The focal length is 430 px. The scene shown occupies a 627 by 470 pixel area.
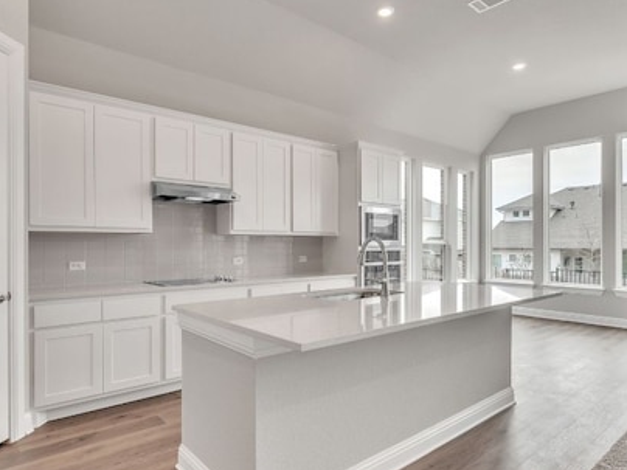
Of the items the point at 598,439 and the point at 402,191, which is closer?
the point at 598,439

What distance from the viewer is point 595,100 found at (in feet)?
20.6

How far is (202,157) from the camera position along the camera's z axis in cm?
407

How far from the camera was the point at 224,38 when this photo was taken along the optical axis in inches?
157

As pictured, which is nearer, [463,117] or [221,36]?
[221,36]

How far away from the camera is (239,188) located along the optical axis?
434 cm

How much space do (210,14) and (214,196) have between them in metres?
1.52

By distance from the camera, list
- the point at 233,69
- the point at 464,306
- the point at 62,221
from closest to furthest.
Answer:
the point at 464,306, the point at 62,221, the point at 233,69

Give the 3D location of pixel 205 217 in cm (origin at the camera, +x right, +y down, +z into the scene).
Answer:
(-109, -17, 448)

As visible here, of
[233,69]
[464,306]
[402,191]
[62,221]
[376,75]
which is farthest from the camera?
[402,191]

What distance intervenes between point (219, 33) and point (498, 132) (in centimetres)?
539

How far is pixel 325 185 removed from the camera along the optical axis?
16.8 ft

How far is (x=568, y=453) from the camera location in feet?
7.88

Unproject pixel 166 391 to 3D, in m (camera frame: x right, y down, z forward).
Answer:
(-1.21, 1.31, 3.59)

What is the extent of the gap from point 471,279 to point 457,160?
2129 millimetres

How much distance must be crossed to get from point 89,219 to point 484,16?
13.1 feet

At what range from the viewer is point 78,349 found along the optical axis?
10.2ft

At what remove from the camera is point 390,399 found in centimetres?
228

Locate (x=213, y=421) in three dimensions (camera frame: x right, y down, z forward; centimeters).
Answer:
(-47, 89, 205)

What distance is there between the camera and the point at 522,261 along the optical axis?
721 cm

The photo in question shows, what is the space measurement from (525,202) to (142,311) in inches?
247

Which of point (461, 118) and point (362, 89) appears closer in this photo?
point (362, 89)

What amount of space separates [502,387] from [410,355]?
116 centimetres
